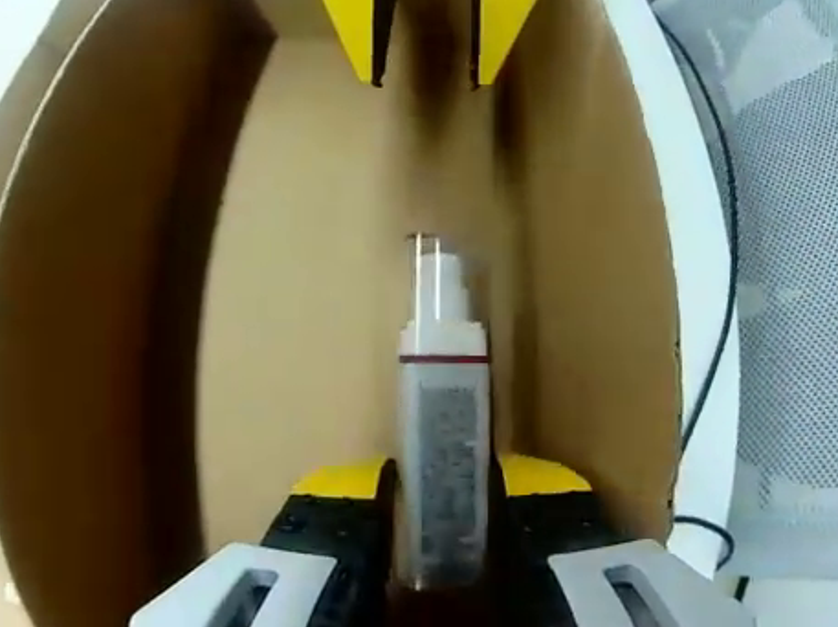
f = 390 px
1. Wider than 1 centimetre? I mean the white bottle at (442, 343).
Yes
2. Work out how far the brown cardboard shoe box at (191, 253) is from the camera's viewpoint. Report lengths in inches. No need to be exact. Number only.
5
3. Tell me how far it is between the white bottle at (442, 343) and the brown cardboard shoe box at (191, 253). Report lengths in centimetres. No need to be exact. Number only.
11
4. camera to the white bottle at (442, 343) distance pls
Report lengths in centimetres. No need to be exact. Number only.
11
